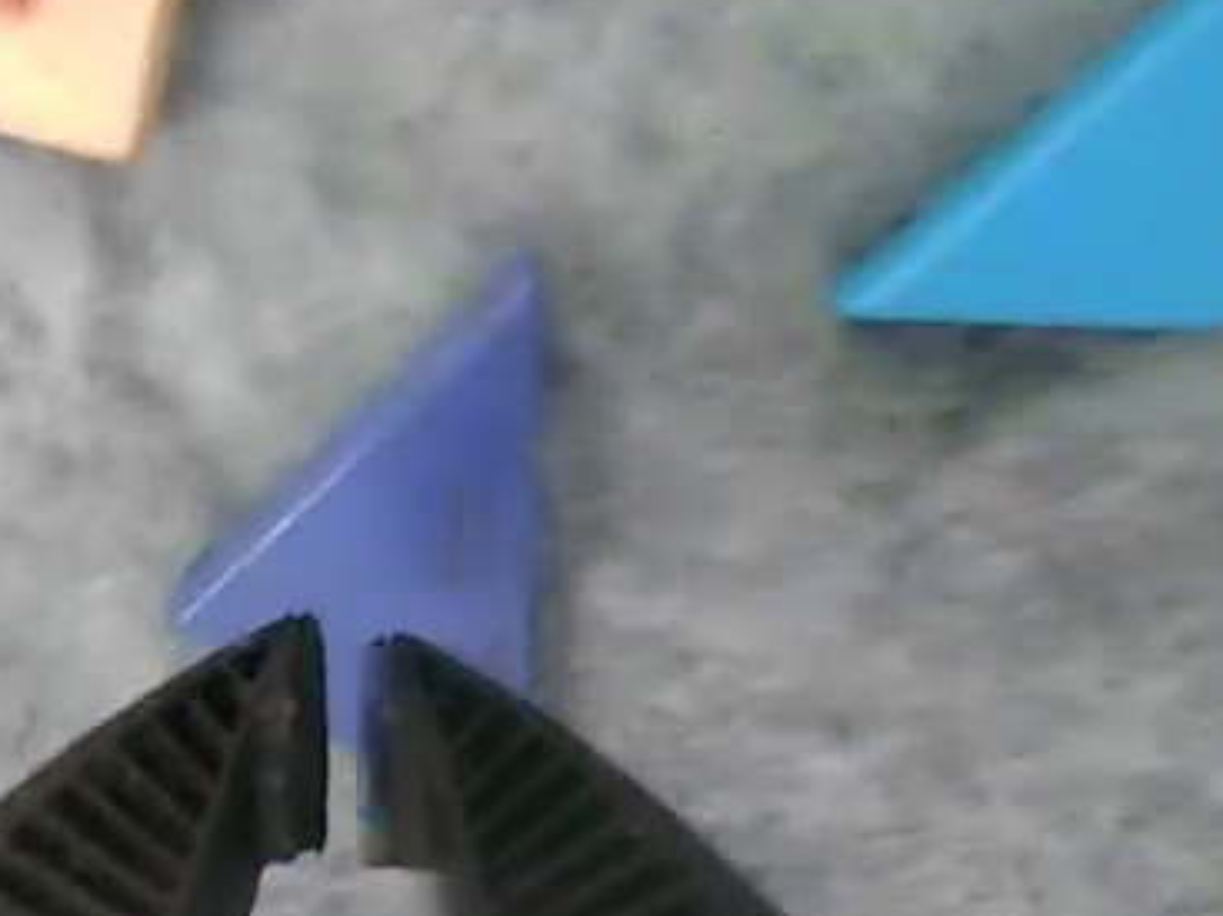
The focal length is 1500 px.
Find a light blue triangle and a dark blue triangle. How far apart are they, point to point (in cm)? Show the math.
Light blue triangle: at (1108, 164), depth ≈ 12.5 cm
Dark blue triangle: at (394, 507), depth ≈ 14.0 cm
Gap across the image ≈ 6.6 cm
Depth gap = 14.0 − 12.5 = 1.5 cm
Straight-line distance = √(gap across the image² + depth gap²) = √(6.6² + 1.5²) = 6.8 cm
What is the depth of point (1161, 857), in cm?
16.2
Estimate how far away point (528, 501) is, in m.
0.14
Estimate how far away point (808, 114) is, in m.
0.13
